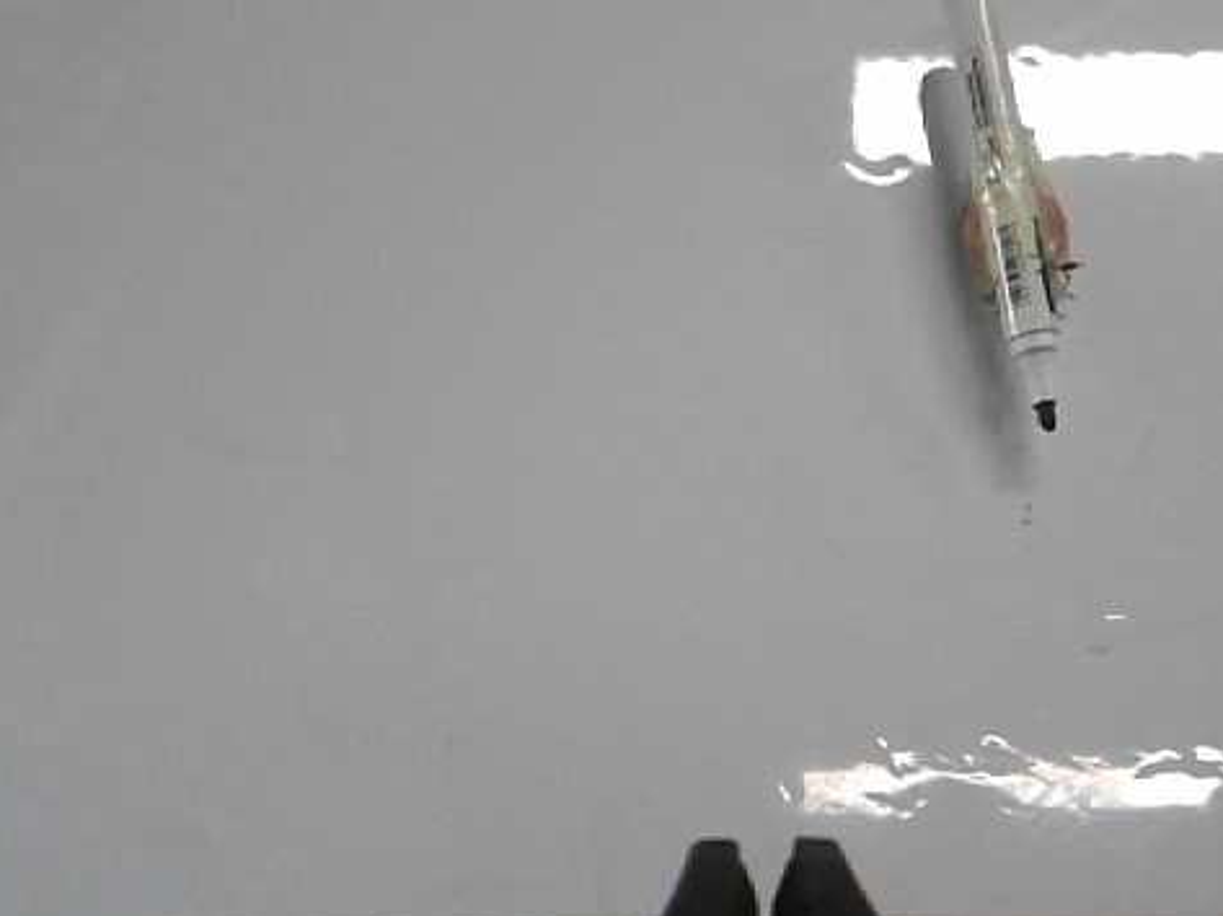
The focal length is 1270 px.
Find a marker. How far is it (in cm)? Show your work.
Position in the image: (1017, 226)
Edges: (965, 227), (1055, 196)
Span in pixels = √((1055 − 965)² + (227 − 196)²) = 95 px
Actual span ≈ 2.7 cm
Depth = focal length × actual span / span in pixels = 1270 × 2.7 / 95 = 36.1 cm
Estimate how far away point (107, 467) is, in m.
0.341
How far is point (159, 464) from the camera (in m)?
0.342
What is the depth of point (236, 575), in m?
0.336
